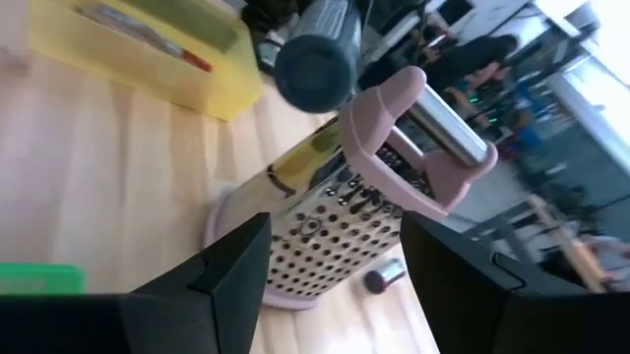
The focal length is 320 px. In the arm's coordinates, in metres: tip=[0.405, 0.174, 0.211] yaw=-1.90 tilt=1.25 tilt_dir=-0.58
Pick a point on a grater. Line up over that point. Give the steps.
Grater: at (330, 231)
Where the gripper would land: below the image
Gap right in the image ≈ 0.078 m
Gap up in the image ≈ 0.093 m
Image right, in the arm's axes = (cos(yaw), sin(yaw)) = (cos(-1.90), sin(-1.90)) = (-0.323, -0.946)
Image up, in the arm's axes = (-sin(yaw), cos(yaw)) = (0.946, -0.323)
Move = gap right * image right + gap up * image up = 0.078 * (-0.323, -0.946) + 0.093 * (0.946, -0.323) = (0.063, -0.104) m
New position = tip + move = (0.405, 0.174) + (0.063, -0.104) = (0.468, 0.070) m
Distance to move = sqrt(0.063^2 + (-0.104)^2) = 0.122 m
Already lined up (within 0.02 m)? 0.122 >= 0.02, so no
